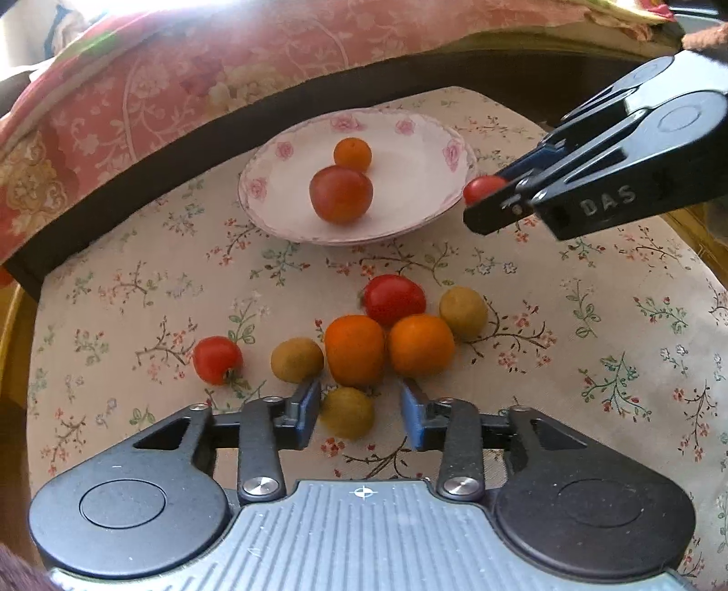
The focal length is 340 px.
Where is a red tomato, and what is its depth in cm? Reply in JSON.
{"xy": [394, 299], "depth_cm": 18.2}
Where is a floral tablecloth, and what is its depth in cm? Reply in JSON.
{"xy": [592, 328], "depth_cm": 18.1}
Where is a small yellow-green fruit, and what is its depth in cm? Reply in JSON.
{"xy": [347, 413], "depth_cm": 15.4}
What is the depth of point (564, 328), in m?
0.183
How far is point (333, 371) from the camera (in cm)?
16.3
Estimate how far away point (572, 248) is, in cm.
21.5
